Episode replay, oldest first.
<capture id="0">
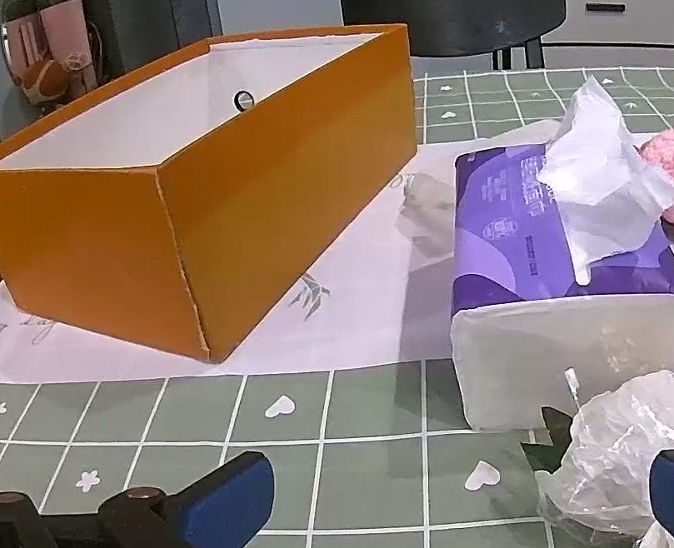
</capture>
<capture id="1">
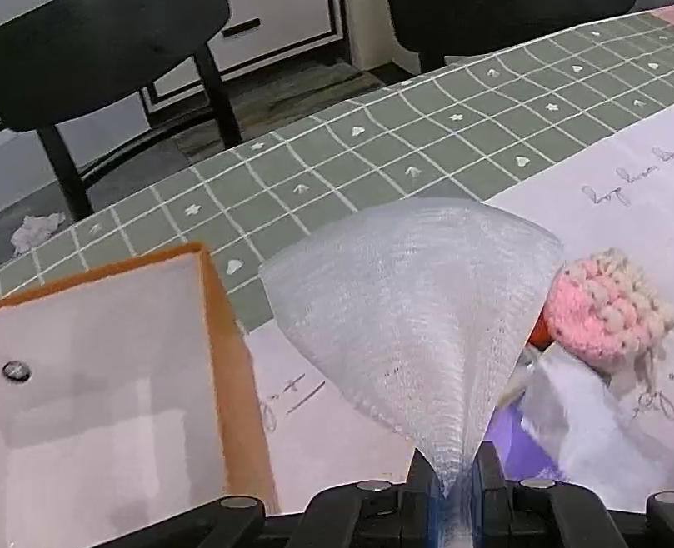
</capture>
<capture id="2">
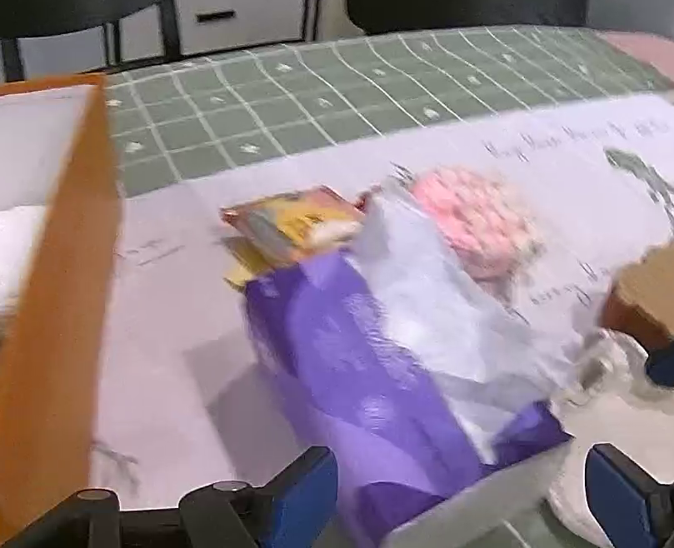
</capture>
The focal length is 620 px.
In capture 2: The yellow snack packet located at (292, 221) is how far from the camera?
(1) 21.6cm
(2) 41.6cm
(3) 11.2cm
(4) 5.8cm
2

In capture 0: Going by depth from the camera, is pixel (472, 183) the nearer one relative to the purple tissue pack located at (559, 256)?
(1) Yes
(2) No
2

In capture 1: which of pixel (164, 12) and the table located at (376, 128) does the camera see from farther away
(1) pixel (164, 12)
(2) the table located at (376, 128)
1

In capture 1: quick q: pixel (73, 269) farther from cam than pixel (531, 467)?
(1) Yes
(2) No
1

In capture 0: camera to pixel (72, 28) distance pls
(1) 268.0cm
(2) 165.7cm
1

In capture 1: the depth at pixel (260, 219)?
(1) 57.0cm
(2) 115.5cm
1

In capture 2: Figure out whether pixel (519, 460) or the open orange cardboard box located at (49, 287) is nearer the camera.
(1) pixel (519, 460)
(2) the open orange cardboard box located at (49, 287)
1

